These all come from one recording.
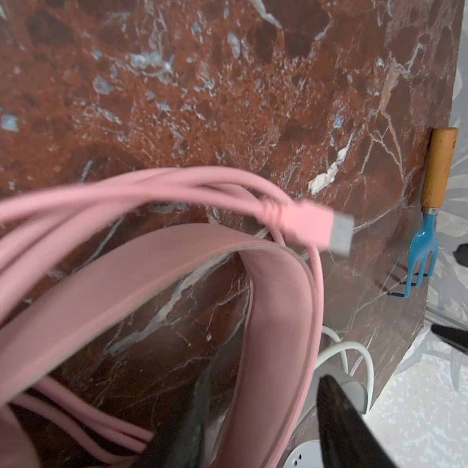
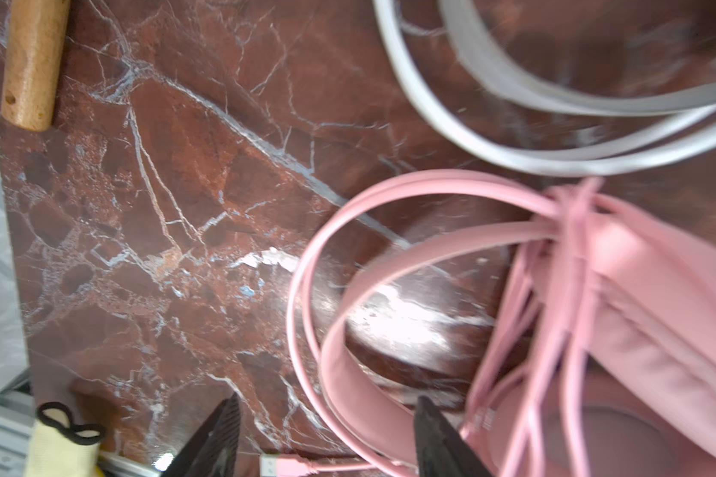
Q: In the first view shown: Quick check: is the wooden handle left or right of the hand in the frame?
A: right
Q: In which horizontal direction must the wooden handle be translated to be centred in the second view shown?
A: right
